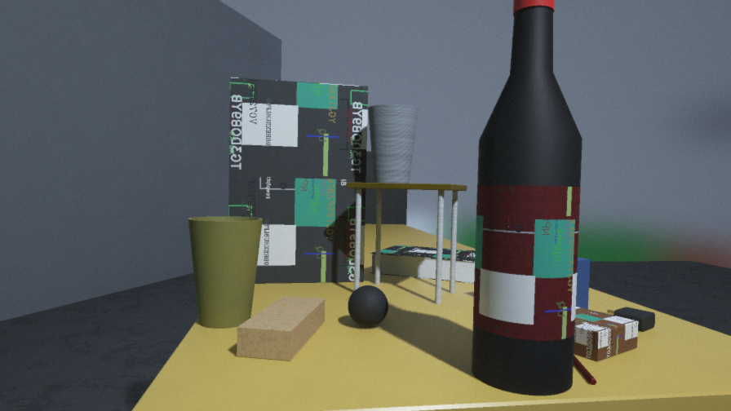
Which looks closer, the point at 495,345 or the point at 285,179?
the point at 495,345

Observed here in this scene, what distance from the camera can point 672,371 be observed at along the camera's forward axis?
39.0cm

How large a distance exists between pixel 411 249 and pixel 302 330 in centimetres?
45.8

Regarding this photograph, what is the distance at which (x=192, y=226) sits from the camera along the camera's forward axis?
1.553 feet

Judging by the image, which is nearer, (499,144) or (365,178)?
(499,144)

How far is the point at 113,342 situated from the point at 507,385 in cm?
242.9

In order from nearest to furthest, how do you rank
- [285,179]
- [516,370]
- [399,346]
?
[516,370] < [399,346] < [285,179]

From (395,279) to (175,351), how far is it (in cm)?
41.0

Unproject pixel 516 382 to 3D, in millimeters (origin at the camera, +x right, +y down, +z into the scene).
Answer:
(109, 128, 339)

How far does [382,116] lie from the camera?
64.6cm

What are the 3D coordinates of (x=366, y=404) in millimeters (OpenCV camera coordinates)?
(1, 134, 318)

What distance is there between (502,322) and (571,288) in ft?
0.185

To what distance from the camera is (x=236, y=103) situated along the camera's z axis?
2.240ft

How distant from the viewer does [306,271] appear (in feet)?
2.336

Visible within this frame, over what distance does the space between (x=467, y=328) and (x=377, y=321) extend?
0.097 m

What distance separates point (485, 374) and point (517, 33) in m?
0.261

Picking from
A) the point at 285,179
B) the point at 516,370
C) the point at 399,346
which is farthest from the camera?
the point at 285,179

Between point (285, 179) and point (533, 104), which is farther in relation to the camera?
point (285, 179)

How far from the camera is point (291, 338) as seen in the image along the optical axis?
15.50 inches

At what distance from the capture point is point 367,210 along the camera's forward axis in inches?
75.46

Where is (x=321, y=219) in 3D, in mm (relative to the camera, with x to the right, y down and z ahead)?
(-66, 22, 713)

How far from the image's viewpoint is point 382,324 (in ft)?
1.650

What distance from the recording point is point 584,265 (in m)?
0.543
